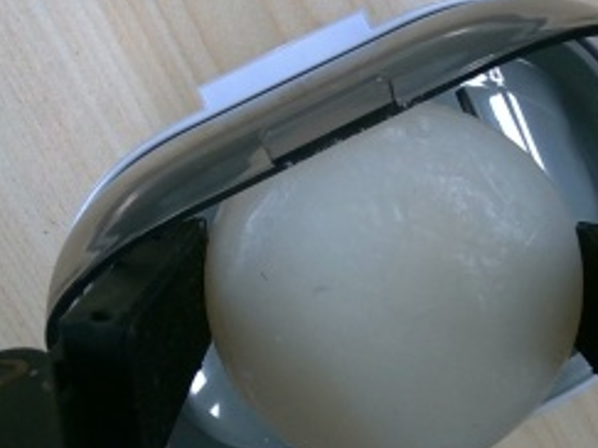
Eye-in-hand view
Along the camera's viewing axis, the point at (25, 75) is 14.5 cm out.
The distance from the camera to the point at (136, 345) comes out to 6.6 cm.
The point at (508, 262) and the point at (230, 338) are 4.3 cm apart.
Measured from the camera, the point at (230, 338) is 8.2 cm away.
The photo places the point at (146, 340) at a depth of 6.9 cm.
